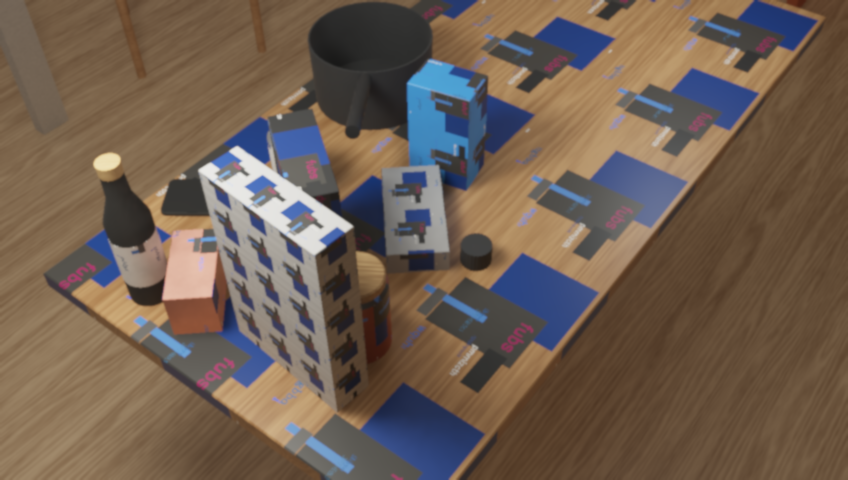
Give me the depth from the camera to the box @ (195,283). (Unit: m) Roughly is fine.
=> 1.13m
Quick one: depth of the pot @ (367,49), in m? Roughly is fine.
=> 1.56m
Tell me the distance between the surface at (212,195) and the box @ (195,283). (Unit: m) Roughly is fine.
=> 0.20m
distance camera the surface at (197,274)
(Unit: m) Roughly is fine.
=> 1.14m
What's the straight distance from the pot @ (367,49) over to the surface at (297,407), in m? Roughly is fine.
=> 0.72m
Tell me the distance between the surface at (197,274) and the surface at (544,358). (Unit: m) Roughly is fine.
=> 0.45m
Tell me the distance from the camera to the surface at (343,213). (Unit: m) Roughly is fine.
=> 1.32m
